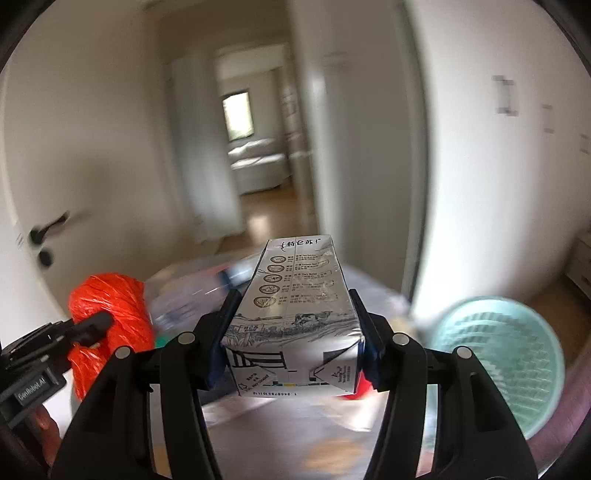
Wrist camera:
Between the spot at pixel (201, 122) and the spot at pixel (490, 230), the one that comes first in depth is the spot at pixel (490, 230).
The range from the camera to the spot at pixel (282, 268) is 13 centimeters.
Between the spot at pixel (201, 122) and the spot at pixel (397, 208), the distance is 205 centimeters.
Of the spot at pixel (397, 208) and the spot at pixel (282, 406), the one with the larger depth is the spot at pixel (397, 208).
